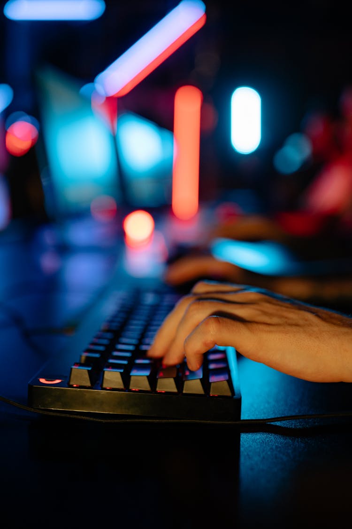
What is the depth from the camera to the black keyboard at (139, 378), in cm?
35.0
